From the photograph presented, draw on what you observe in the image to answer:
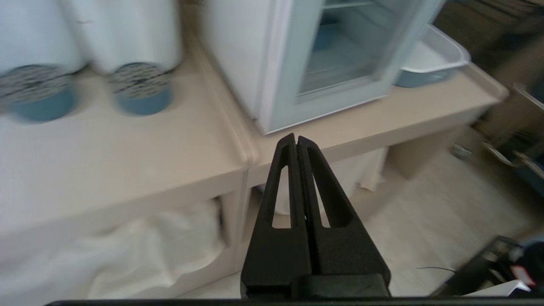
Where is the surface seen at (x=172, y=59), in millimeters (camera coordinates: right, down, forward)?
(-251, -235, 676)

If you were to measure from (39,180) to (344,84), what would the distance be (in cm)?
63.8

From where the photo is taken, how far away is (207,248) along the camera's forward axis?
2.962 ft

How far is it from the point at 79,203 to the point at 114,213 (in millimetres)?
59

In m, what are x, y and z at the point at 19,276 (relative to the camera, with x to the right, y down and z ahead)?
(-0.651, 0.308, 0.699)

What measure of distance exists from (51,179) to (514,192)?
2537mm

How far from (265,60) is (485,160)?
222.2 centimetres

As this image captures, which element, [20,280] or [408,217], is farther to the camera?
[408,217]

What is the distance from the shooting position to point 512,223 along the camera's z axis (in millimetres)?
1780

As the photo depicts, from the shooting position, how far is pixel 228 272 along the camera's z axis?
3.841 ft

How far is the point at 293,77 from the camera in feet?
1.666

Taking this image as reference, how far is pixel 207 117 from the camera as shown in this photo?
2.027 ft

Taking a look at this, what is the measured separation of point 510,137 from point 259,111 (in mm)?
2104

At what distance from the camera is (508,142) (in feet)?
6.267

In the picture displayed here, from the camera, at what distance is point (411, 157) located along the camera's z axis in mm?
1217

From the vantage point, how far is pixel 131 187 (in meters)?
0.488

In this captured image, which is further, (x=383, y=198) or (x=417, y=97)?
(x=383, y=198)

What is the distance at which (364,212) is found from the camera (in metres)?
1.350

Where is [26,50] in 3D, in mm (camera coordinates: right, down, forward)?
(-492, -207, 543)

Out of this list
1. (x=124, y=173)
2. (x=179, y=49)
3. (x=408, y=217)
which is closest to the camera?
(x=124, y=173)

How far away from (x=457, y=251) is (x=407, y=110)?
1.289 m

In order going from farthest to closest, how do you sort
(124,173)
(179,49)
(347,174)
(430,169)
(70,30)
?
(430,169)
(347,174)
(179,49)
(70,30)
(124,173)
